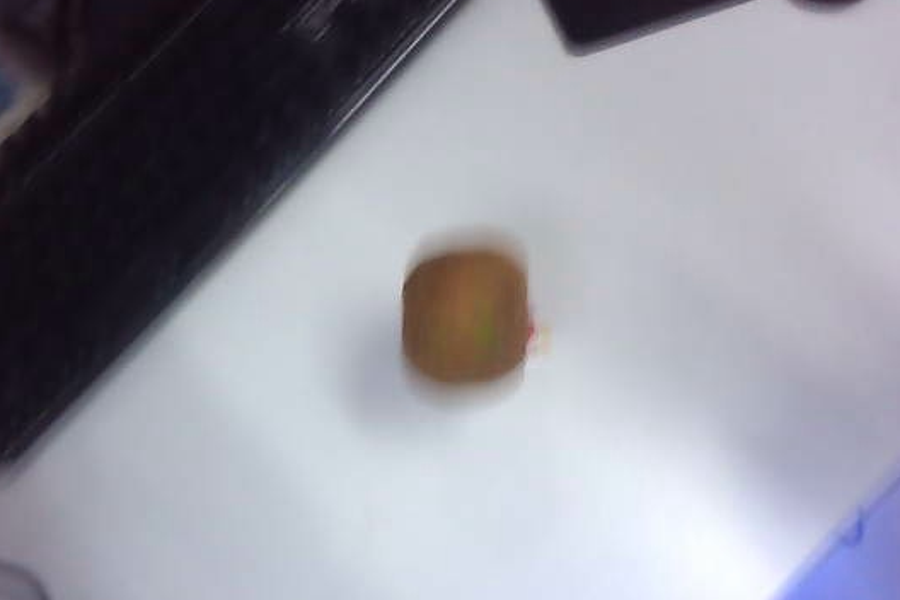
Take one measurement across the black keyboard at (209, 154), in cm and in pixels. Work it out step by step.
True size ≈ 11.2 cm
Edges: (125, 70), (263, 207)
Apparent size = √((263 − 125)² + (207 − 70)²) = 194 px
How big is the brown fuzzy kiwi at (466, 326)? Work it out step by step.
True size ≈ 5.3 cm
Edges: (466, 251), (466, 382)
Apparent size = 382 − 251 = 131 px
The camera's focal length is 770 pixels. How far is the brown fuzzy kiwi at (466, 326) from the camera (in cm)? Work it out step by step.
Distance = focal length × true size / apparent size = 770 × 5.3 / 131 = 31.2 cm
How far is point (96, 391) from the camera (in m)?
0.418
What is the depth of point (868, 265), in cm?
40.1
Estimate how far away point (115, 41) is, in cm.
44.5
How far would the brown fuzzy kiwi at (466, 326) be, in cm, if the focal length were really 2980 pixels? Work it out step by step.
Distance = focal length × true size / apparent size = 2980 × 5.3 / 131 = 120.6 cm
